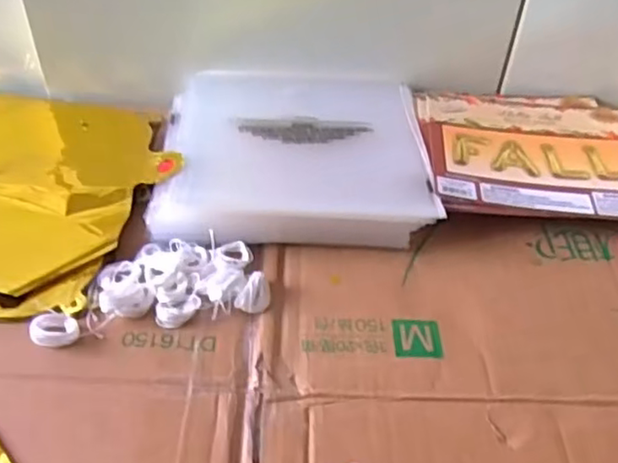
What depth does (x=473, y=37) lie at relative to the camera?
767 mm

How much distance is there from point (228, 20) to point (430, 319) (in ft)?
1.457

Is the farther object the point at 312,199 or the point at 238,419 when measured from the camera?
the point at 312,199

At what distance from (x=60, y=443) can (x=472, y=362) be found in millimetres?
270

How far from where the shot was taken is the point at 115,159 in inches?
22.96

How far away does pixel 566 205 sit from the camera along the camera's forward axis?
0.548m

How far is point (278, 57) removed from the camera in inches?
30.73

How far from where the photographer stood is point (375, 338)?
46.6cm

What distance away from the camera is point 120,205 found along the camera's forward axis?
0.539 meters

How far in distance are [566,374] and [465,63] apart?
1.454ft

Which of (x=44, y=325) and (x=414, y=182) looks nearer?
(x=44, y=325)

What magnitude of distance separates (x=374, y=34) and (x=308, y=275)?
394 mm

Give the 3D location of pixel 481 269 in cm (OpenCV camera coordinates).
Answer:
(13.6, 3.0, 52.1)

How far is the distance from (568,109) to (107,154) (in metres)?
0.448

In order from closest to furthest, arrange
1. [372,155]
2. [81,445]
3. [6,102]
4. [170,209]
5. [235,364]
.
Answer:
[81,445]
[235,364]
[170,209]
[372,155]
[6,102]

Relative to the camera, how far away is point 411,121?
0.618 meters

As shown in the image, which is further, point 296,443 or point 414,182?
point 414,182

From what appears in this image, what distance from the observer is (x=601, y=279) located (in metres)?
0.518

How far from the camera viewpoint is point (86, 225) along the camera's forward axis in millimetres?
525

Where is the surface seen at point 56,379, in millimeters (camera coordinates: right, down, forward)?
(-165, 97, 432)

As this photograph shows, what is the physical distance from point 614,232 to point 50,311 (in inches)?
17.83

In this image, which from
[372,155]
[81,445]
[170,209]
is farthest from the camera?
[372,155]

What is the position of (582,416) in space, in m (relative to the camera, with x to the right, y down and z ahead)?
(0.175, 0.119, 0.425)
